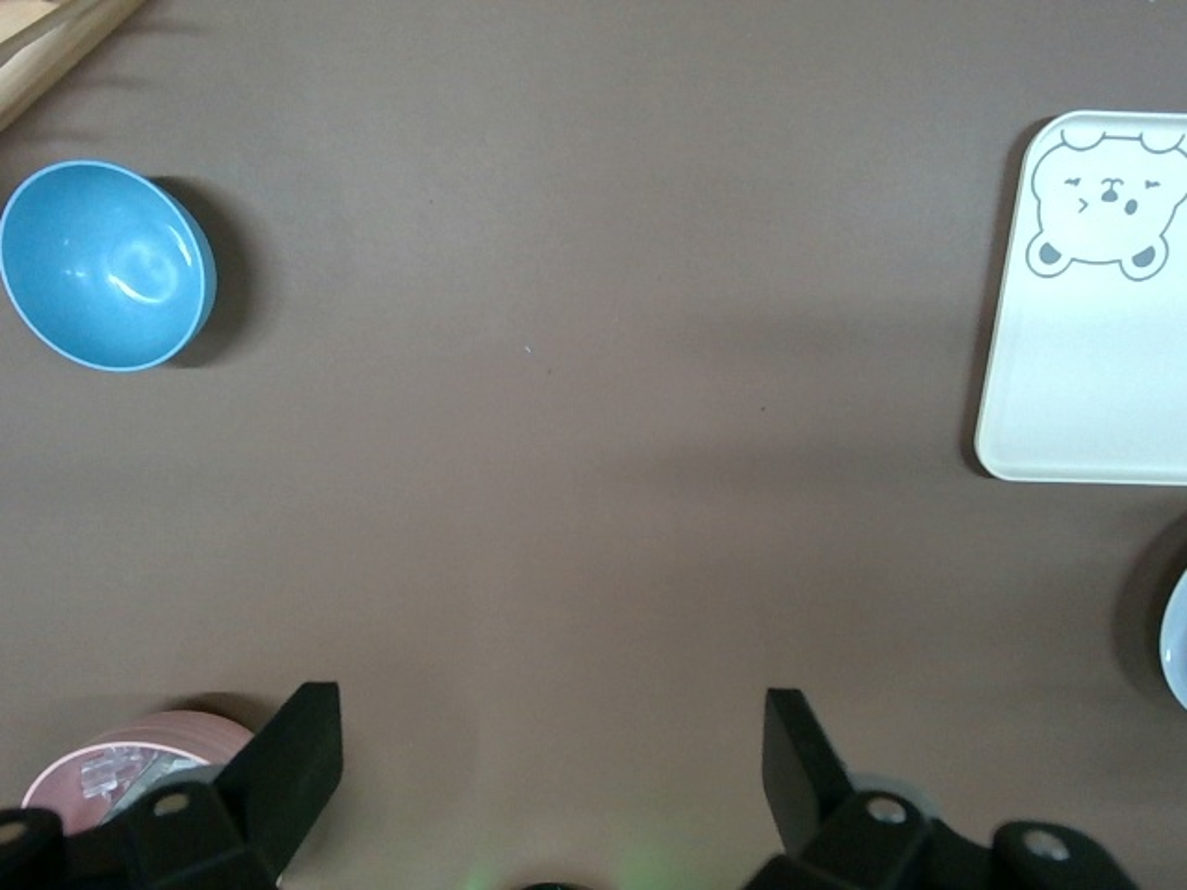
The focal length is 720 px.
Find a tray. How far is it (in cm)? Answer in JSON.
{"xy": [1085, 379], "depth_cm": 54.5}
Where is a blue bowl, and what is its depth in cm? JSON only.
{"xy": [104, 260], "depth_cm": 50.4}
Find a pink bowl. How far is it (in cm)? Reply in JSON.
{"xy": [199, 737], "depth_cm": 55.8}
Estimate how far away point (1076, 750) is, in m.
0.634
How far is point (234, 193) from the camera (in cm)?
50.9
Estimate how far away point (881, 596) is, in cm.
59.4
